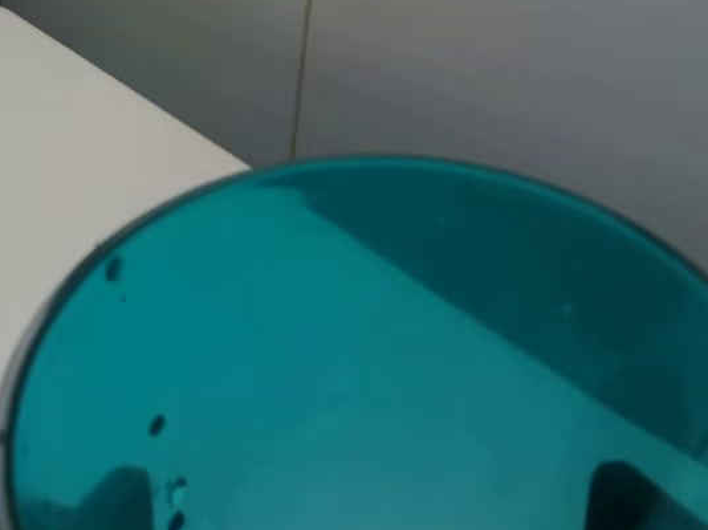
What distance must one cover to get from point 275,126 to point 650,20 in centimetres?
25.8

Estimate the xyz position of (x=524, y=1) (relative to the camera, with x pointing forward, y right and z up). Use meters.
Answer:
(0.417, 0.086, 0.133)

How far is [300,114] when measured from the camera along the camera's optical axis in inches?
21.25

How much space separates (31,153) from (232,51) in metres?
0.16

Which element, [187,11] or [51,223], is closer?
[51,223]

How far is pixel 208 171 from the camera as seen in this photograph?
0.45 m

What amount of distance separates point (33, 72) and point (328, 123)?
0.599 ft

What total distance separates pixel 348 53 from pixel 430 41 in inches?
2.26

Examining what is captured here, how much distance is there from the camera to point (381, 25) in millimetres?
472

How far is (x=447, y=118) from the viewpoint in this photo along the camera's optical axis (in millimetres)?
482

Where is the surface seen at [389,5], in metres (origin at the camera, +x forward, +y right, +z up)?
(0.462, 0.020, 0.146)

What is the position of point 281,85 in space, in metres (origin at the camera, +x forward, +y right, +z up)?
(0.536, -0.048, 0.118)

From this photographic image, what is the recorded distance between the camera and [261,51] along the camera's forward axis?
1.736ft

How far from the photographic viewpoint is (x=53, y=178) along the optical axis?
42.6 centimetres

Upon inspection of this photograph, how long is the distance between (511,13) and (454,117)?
2.87 inches

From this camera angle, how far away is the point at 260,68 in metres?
0.54

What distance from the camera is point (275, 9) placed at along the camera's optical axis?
1.662ft

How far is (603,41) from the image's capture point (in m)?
0.41

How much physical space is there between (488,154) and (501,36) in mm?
70
